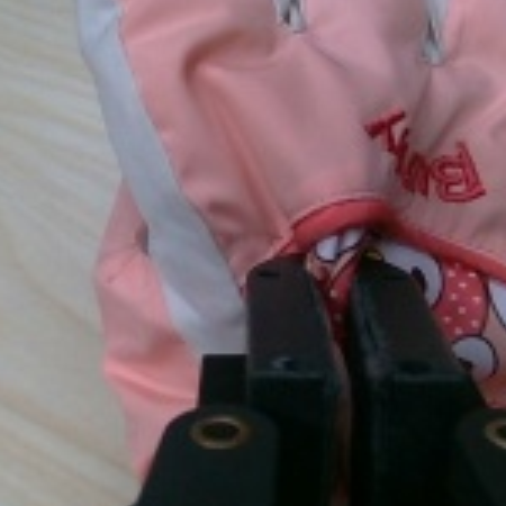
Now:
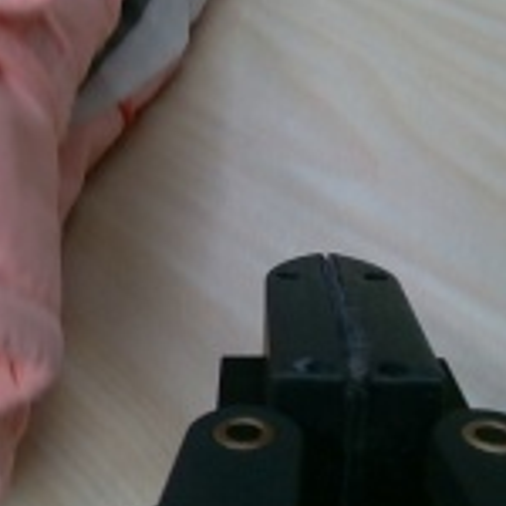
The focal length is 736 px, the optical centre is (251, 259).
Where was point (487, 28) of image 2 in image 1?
[104, 154]
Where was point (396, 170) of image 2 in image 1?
[11, 318]
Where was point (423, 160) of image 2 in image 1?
[37, 304]
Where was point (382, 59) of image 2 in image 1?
[6, 198]
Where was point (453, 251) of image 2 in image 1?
[58, 398]
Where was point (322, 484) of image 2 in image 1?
on the gripper
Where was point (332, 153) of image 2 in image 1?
out of view
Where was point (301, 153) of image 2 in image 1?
out of view
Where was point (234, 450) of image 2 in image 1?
on the gripper
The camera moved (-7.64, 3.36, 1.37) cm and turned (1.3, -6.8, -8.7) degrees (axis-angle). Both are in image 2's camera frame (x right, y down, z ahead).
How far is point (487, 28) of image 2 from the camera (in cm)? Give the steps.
Same point in image 1: (104, 154)
Lens distortion: small
Corrected for the turn = (104, 154) rotated by (-1.3, 6.8, 8.7) degrees = (209, 158)
Shift in x = 209 − 487 = -278 px
Pixels from centre = 209 − 251 = -42 px
Depth = (focal length × move right − pixels from centre × move ahead) ÷ shift = (736 × (-7.64) − (-42) × 1.37) ÷ (-278) = (-5623.04 − (-57.54)) ÷ (-278) = -5565.5 ÷ (-278) = 20.0 cm
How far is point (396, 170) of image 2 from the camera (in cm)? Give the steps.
Same point in image 1: (11, 318)
Lens distortion: small
Corrected for the turn = (11, 318) rotated by (-1.3, 6.8, 8.7) degrees = (97, 303)
Shift in x = 97 − 396 = -299 px
Pixels from centre = 97 − 251 = -154 px
Depth = (focal length × move right − pixels from centre × move ahead) ÷ shift = (736 × (-7.64) − (-154) × 1.37) ÷ (-299) = (-5623.04 − (-210.98)) ÷ (-299) = -5412.06 ÷ (-299) = 18.1 cm
